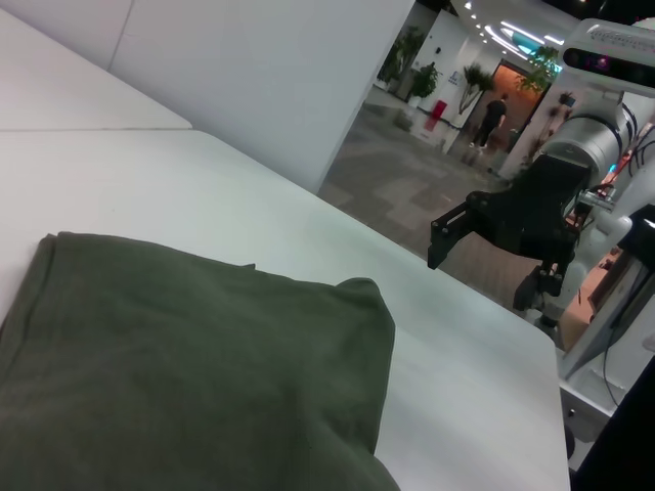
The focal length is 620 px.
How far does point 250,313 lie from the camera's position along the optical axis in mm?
451

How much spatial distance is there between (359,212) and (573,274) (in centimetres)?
179.9

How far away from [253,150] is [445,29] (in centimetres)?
574.1

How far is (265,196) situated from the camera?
79.1cm

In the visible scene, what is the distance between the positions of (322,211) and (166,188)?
25.9 centimetres

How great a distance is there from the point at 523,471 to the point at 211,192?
1.414 feet

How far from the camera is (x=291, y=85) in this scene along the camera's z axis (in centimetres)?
92.1

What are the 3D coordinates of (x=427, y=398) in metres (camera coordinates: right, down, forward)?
(0.087, 0.121, 0.509)

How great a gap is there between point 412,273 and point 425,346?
0.664 ft

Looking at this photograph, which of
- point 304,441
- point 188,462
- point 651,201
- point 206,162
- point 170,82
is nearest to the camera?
point 188,462

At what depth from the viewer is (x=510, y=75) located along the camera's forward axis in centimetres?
613.6

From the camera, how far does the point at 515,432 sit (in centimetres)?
52.9

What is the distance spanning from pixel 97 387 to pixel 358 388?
0.614 ft

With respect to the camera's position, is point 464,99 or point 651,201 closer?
point 651,201

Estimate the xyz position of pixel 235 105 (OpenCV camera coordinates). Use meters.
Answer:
(-0.129, -0.220, 0.954)

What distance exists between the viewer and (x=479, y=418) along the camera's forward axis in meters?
0.520

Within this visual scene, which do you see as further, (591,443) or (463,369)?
(591,443)

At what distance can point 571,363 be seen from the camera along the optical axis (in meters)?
2.179

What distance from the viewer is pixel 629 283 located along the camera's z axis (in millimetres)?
2063

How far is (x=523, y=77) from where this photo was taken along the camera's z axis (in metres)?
6.112

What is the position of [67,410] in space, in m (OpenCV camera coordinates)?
(-0.127, 0.081, 0.315)

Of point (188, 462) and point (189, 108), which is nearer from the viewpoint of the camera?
point (188, 462)

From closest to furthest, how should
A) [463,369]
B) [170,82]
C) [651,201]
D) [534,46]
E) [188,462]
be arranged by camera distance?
[188,462] < [463,369] < [170,82] < [651,201] < [534,46]
